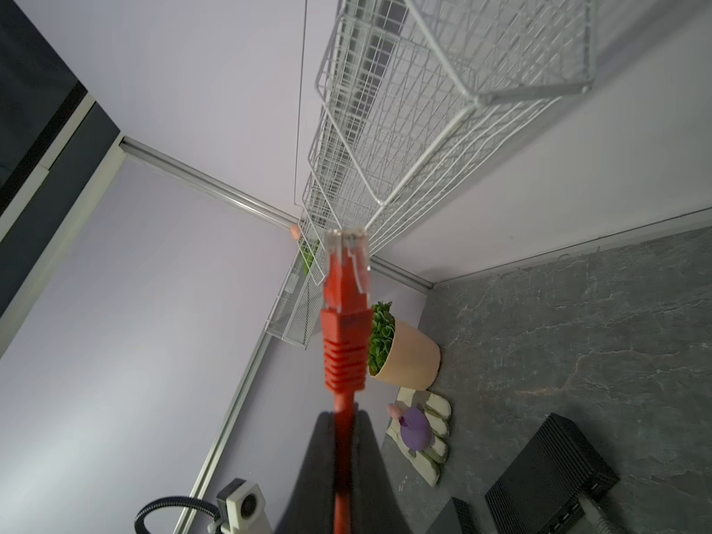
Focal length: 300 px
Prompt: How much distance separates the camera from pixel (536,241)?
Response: 50.7 centimeters

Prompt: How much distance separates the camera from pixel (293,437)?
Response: 77.0 centimeters

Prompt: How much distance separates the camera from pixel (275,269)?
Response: 83.9 centimeters

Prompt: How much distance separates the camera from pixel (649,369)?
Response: 31.1 centimeters

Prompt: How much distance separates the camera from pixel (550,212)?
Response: 43.1 centimeters

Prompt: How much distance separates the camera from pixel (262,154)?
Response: 59.6 centimeters

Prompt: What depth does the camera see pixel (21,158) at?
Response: 170.4 centimeters

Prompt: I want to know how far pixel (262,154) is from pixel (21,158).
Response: 220.1 centimeters

